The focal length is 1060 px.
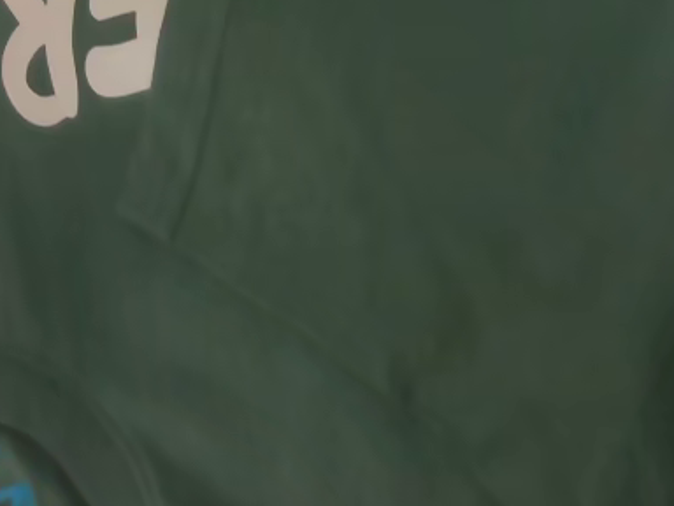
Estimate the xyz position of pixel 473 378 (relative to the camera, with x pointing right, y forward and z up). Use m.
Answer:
(0.029, 0.224, -0.027)

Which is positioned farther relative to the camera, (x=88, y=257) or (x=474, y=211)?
(x=88, y=257)

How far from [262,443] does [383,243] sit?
2.41 inches

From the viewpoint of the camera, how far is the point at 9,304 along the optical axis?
0.33 metres

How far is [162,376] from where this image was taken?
284 mm

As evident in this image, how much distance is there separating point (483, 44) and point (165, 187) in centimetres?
10.0

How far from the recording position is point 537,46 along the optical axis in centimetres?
21.3

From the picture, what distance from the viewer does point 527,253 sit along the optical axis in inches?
8.49

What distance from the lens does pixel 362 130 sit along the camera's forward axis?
24.0 cm

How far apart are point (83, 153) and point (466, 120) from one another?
0.415ft

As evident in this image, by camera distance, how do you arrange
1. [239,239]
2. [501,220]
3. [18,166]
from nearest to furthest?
1. [501,220]
2. [239,239]
3. [18,166]

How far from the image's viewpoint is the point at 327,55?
0.803 feet

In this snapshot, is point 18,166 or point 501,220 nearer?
point 501,220

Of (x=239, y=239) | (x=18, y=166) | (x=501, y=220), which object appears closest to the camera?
(x=501, y=220)

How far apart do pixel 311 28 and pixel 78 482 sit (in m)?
0.15

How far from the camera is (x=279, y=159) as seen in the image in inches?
10.01

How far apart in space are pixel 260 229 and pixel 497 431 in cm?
7.8

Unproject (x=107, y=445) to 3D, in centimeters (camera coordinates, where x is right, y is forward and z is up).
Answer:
(-6.3, 29.9, -5.3)

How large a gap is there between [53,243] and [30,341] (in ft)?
0.11

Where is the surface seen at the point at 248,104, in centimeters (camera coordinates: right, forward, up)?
(-2.1, 26.1, 3.6)

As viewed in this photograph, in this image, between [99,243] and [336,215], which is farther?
[99,243]

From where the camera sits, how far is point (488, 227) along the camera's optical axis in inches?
8.69

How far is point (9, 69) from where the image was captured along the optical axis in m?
0.32
